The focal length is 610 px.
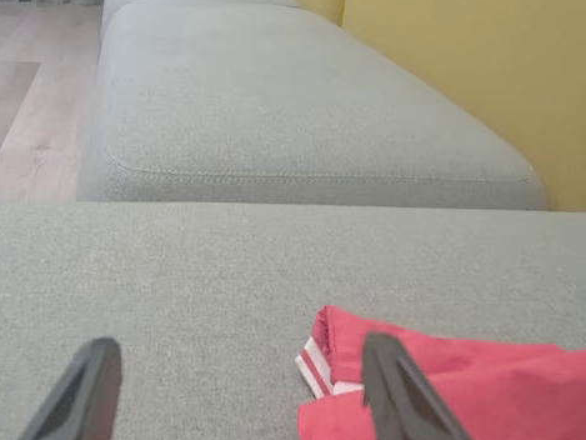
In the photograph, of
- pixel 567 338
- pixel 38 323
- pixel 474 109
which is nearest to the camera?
pixel 38 323

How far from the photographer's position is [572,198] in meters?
0.806

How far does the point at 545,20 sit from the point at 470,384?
0.762m

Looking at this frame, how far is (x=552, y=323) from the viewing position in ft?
1.224

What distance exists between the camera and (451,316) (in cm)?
36.8

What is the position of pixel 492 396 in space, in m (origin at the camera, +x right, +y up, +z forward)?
(0.079, -0.070, 0.241)

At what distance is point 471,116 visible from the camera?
924 millimetres

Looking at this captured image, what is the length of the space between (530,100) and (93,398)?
0.899 m

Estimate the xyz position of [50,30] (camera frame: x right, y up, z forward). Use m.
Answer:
(-1.113, 0.867, 2.827)

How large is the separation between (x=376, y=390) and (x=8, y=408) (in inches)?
9.03

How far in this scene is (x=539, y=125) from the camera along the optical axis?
870mm

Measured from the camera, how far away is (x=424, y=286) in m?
0.395

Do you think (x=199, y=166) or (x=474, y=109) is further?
(x=474, y=109)

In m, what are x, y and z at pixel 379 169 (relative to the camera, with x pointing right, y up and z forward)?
(0.095, 0.055, 0.712)

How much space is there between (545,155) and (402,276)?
0.528m

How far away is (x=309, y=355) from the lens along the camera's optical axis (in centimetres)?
30.0

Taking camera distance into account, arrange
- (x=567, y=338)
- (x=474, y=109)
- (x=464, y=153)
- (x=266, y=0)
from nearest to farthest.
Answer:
(x=567, y=338), (x=464, y=153), (x=474, y=109), (x=266, y=0)

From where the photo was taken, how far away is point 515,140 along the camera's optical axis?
914 millimetres

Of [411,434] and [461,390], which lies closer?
[411,434]

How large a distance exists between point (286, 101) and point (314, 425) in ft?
2.000

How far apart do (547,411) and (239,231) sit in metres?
0.261

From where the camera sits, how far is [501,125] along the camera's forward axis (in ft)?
3.126
